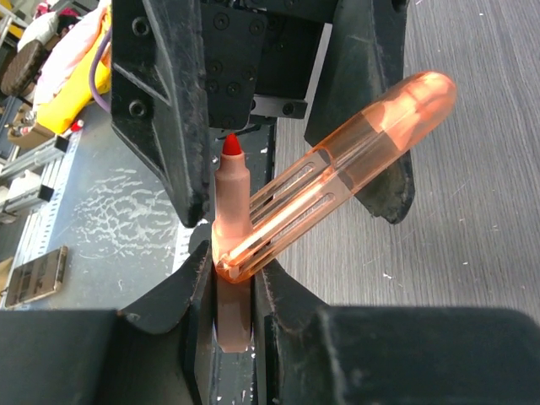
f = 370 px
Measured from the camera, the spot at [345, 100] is 5.5 inches away.
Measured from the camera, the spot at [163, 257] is 17.9 inches away.
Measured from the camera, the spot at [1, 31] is 140.7 inches away.
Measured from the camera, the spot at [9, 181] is 32.5 inches away.
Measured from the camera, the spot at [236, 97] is 6.3 inches away.
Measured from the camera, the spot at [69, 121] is 28.8 inches away.
